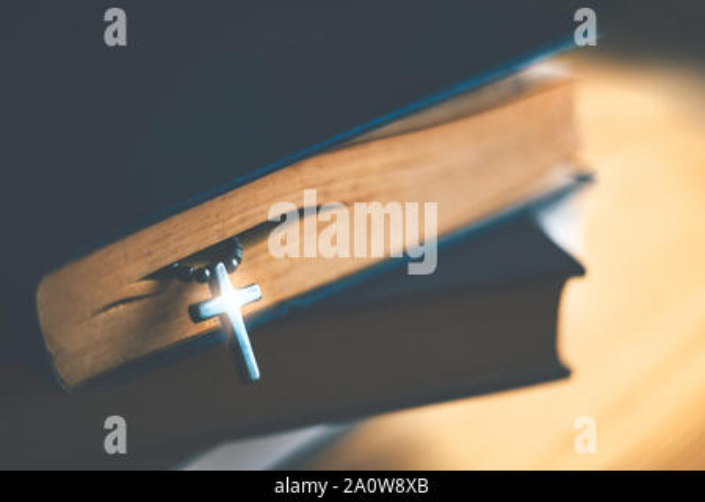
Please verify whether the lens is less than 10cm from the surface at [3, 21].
No.
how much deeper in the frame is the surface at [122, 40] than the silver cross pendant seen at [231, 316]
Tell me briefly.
Approximately 5.3cm.
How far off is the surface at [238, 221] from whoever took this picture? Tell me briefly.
Around 27.3cm.
